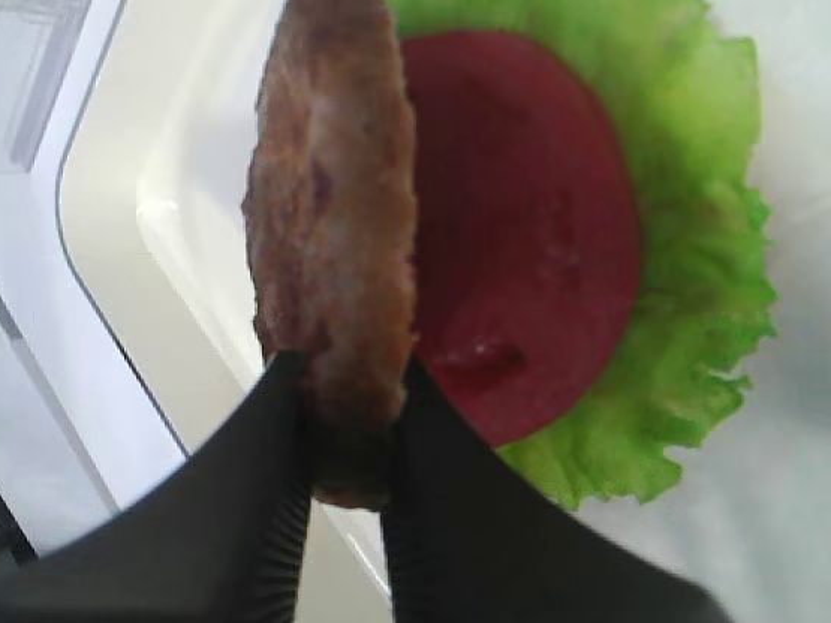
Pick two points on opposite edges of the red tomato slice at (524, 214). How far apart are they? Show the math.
True size ≈ 7.6 cm
Edges: (517, 34), (533, 434)
Size in the image = √((533 - 517)² + (434 - 34)²) = 400 px
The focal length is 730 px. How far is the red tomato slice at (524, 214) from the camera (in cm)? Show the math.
Distance from the camera = focal length × true size / size in the image = 730 × 7.6 / 400 = 13.9 cm
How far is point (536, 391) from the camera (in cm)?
13.9
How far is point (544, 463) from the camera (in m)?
0.15
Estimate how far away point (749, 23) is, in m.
0.13
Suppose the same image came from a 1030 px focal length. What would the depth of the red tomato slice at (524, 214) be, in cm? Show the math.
Distance from the camera = focal length × true size / size in the image = 1030 × 7.6 / 400 = 19.6 cm
